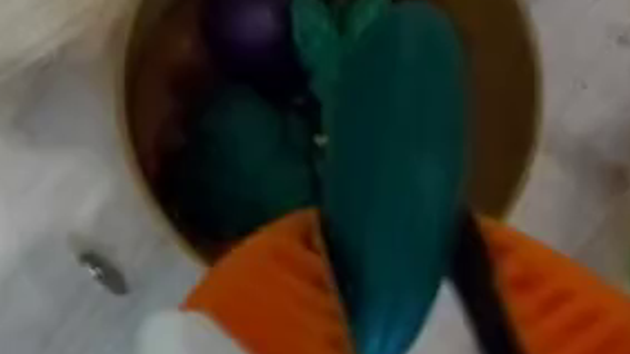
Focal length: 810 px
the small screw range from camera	33.3cm
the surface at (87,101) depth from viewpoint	33.7cm
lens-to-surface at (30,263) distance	32.6cm
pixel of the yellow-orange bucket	(508,63)
